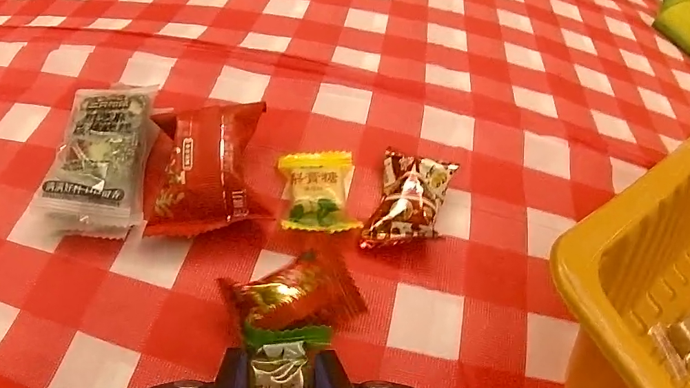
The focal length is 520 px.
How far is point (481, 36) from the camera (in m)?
0.32
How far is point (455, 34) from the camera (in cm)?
32.3
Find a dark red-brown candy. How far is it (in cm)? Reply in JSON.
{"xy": [409, 200], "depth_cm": 20.7}
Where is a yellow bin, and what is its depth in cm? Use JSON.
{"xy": [647, 210], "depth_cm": 13.9}
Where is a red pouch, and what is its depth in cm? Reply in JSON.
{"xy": [206, 172], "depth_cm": 19.8}
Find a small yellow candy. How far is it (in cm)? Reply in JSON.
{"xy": [316, 189], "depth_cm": 21.4}
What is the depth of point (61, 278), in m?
0.20
